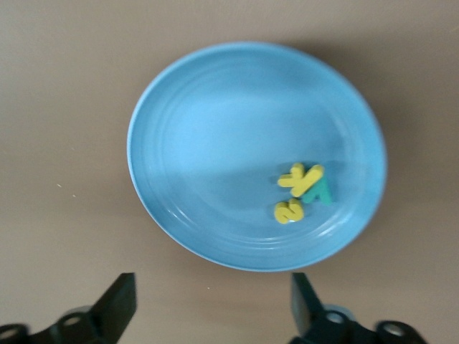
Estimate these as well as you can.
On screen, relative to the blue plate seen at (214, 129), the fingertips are lower.
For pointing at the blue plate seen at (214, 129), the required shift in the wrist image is up.
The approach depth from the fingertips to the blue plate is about 66 mm.
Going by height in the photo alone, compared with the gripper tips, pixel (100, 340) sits lower.
